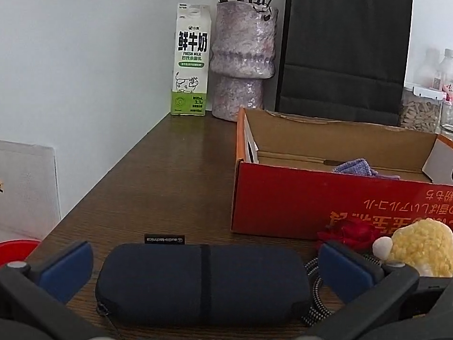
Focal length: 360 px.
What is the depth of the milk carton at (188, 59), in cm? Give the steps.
Actual size ≈ 7.0 cm
Edge pixels: (174, 58), (208, 61)
Size in pixels = sqrt((208 - 174)^2 + (61 - 58)^2) = 34 px
Distance = focal length * actual size / size in pixels = 360 * 7.0 / 34 = 74.1 cm
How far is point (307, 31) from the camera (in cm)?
64.9
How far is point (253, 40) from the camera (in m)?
0.658
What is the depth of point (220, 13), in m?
0.670
